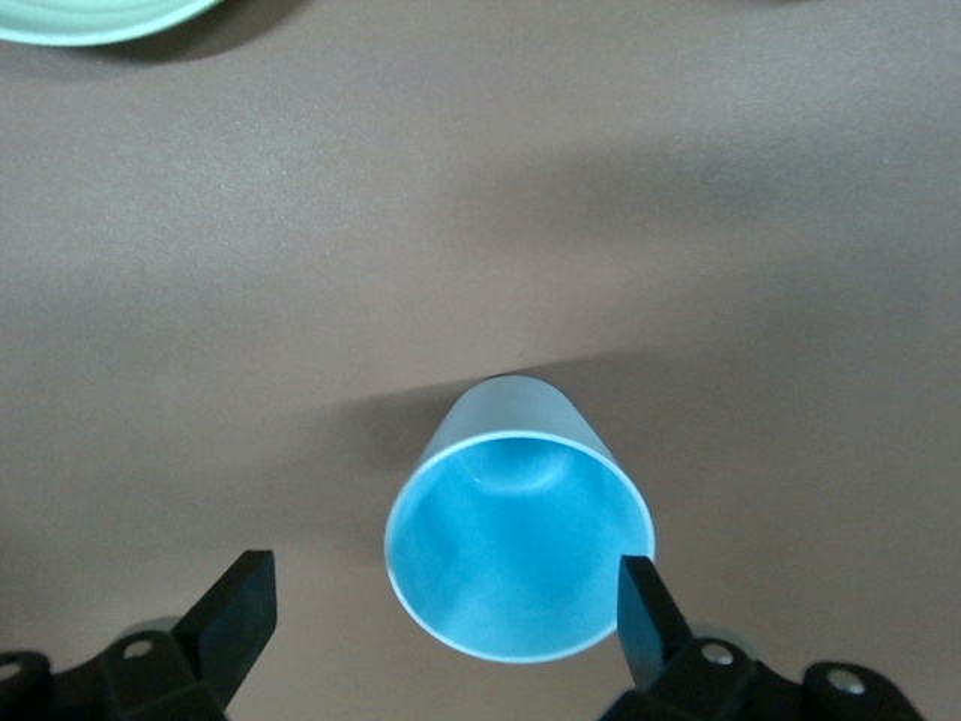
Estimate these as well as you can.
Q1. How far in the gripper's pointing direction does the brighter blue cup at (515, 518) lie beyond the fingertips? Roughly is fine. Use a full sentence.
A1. Along where the gripper points, the separation between its tips and the brighter blue cup at (515, 518) is 7 cm.

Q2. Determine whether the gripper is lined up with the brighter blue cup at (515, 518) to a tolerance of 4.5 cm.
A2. yep

